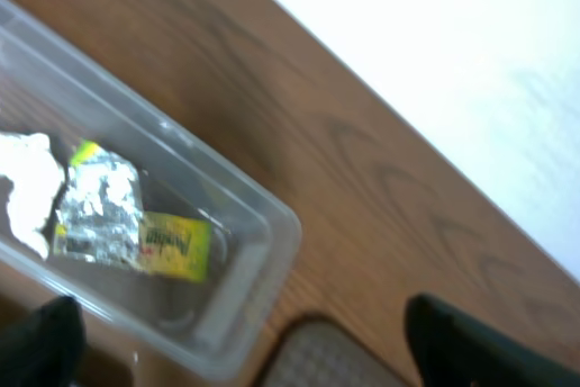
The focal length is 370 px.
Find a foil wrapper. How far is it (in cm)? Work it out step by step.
Pixel: (99, 214)
Opposite edges: (95, 262), (110, 151)
Size in the image = sqrt((110 - 95)**2 + (262 - 151)**2) = 112 px
Real size ~ 9.1 cm
Distance = focal length * real size / size in the image = 370 * 9.1 / 112 = 30.1 cm
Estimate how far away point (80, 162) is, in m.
0.29
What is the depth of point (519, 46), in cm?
37.3
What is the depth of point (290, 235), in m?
0.28
